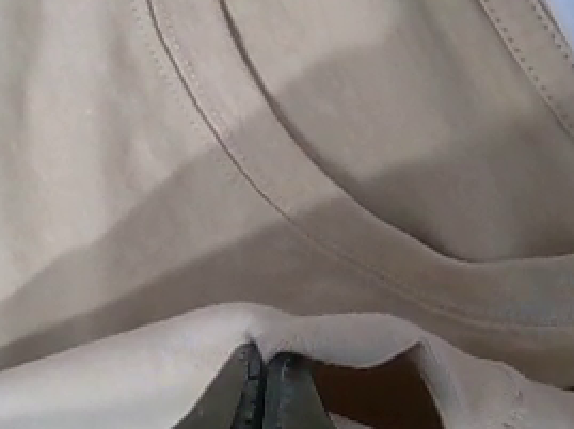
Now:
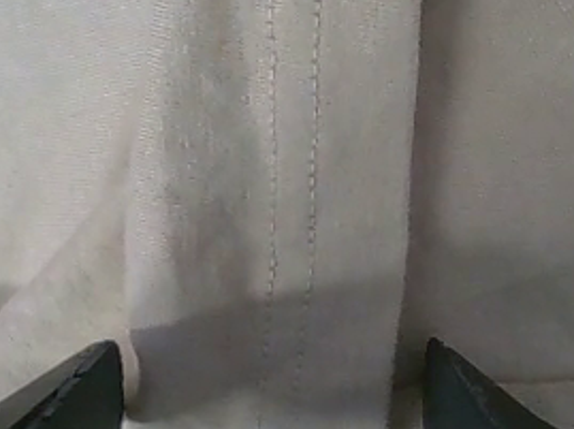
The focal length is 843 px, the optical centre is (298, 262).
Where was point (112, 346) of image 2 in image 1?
on the gripper
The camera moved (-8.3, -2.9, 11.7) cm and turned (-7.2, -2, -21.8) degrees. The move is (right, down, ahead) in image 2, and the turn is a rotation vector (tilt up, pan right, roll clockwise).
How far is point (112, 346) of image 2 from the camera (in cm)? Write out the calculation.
In image 1: it moves with the camera, so can't triangulate
Depth ≈ 14.9 cm
